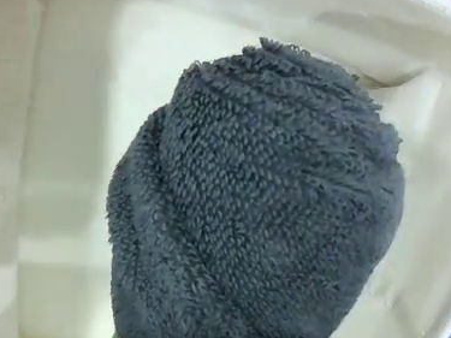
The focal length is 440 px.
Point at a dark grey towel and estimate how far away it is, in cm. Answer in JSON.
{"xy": [255, 197], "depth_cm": 8.8}
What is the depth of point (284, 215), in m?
0.088
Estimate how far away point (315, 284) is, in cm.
9.3
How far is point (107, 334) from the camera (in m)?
0.292
